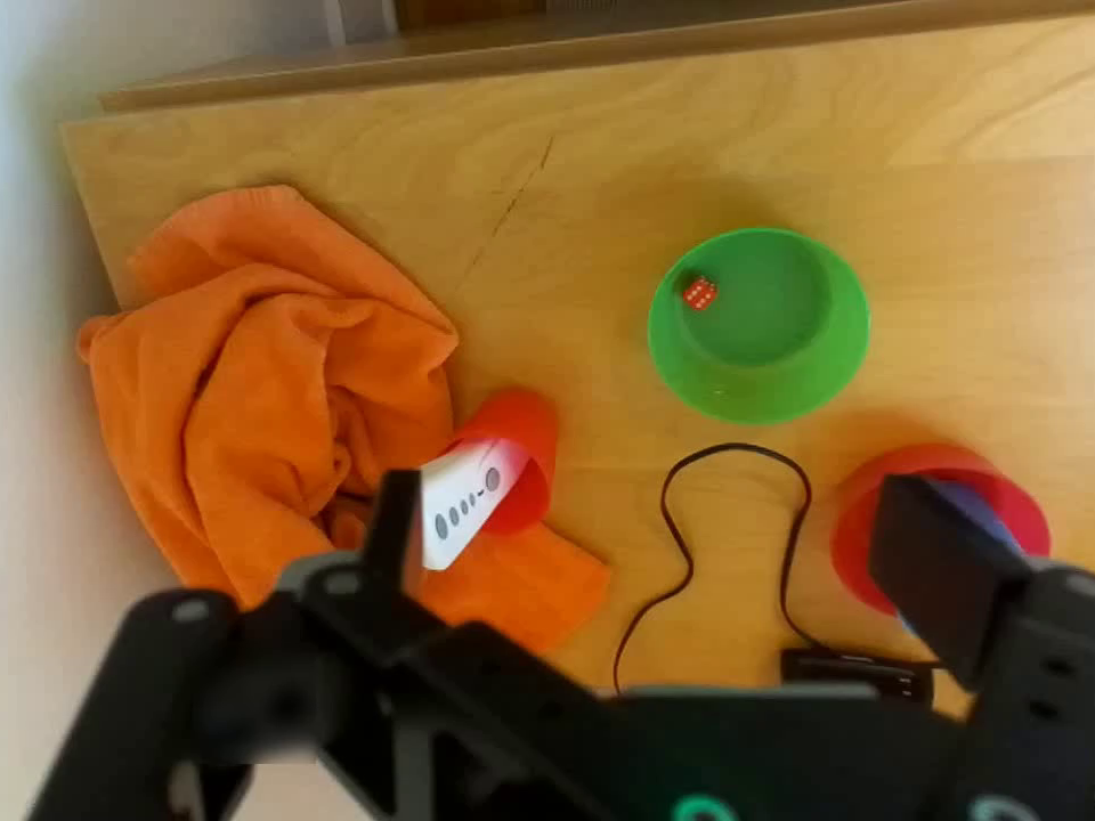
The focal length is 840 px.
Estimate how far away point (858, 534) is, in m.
0.54
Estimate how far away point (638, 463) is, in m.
0.59
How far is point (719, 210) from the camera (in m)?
0.49
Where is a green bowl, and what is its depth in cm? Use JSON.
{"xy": [759, 357], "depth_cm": 52.2}
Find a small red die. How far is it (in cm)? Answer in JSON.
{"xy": [703, 289], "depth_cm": 49.3}
